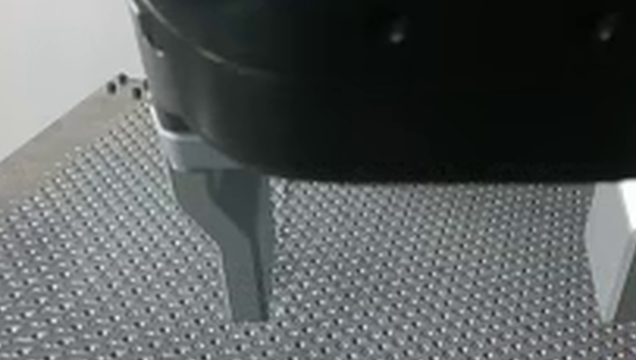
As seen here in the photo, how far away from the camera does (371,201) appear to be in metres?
0.924

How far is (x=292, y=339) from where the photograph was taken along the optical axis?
0.713 meters

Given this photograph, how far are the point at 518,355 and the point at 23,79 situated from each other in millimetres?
1268

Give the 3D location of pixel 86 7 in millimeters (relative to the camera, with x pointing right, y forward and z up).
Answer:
(-384, 1639, 284)

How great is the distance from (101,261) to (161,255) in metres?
0.049

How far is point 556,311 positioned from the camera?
781mm

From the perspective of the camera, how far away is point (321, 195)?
36.31 inches

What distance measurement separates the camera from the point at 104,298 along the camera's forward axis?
0.738 m

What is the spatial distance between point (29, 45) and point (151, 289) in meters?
1.067

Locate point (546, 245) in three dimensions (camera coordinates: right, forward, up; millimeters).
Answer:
(213, 878, -61)

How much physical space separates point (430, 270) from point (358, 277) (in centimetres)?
6.7

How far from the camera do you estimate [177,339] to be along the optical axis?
70.0 centimetres

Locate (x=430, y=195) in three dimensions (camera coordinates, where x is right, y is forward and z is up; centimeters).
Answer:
(11.2, 94.6, -1.5)

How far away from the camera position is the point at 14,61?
5.689ft

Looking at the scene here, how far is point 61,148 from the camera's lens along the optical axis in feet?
3.146

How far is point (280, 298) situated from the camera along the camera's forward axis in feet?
2.492
